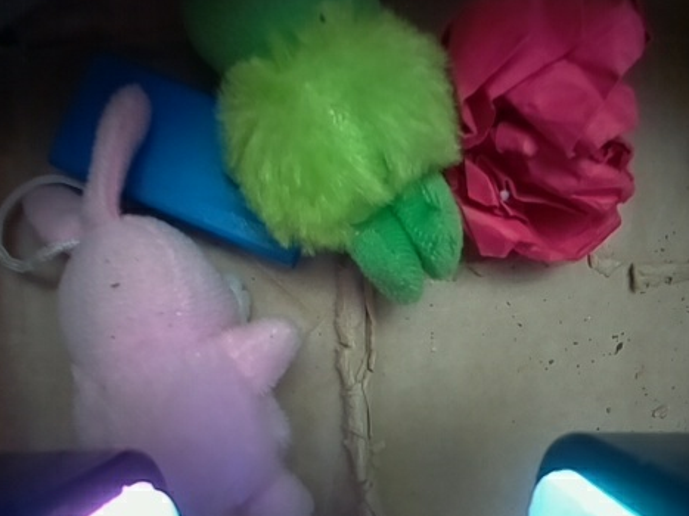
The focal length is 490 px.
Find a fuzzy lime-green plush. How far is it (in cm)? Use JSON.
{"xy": [341, 118], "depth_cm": 8.5}
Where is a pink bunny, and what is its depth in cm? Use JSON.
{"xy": [174, 379], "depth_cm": 9.9}
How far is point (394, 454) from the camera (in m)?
0.134
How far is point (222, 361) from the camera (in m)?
0.102
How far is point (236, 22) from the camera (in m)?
0.092
